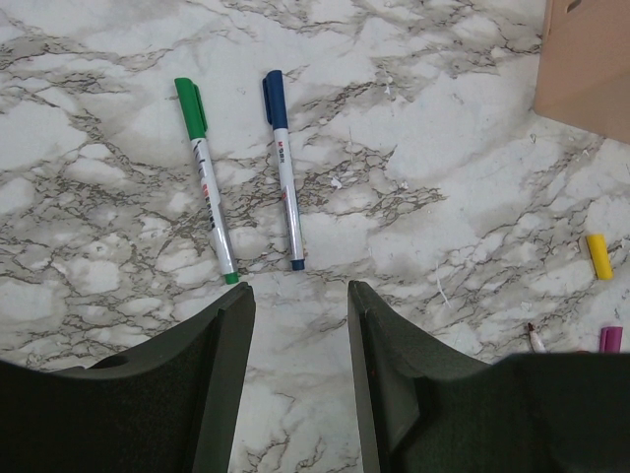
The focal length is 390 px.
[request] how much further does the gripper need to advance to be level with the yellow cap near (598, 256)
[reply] ~12.1 cm.
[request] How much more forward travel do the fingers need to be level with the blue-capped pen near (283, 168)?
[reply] ~13.1 cm.
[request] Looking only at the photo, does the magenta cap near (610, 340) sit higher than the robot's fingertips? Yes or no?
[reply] No.
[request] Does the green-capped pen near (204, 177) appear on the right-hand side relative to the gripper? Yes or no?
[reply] No.
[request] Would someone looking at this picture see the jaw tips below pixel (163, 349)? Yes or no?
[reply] No.
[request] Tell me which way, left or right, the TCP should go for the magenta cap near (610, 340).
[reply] Right.
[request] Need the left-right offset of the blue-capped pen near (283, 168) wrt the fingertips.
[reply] 1.6 cm to the left.
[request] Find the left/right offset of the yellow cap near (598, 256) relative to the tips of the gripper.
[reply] 25.3 cm to the right.
